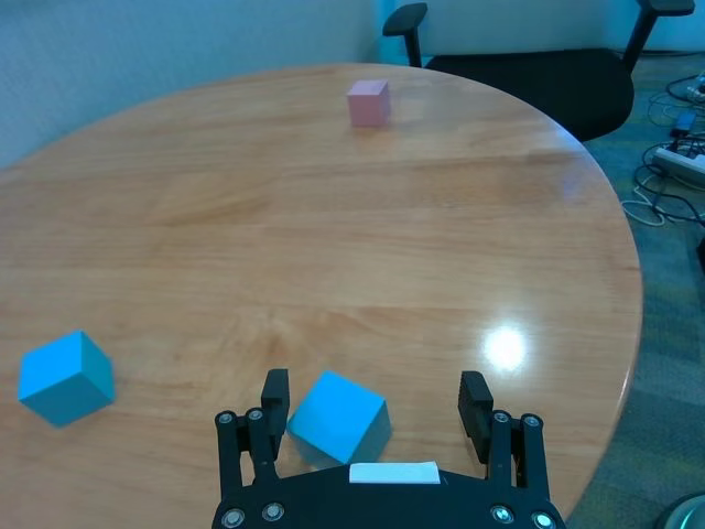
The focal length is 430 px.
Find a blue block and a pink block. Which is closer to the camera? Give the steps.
Blue block: at (67, 385), depth ≈ 20.8 cm
Pink block: at (368, 96), depth ≈ 37.6 cm
Compare the depths: 20.8 < 37.6
Closer to the camera: blue block
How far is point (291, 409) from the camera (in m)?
0.21
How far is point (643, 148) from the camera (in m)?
1.55
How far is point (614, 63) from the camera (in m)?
1.12
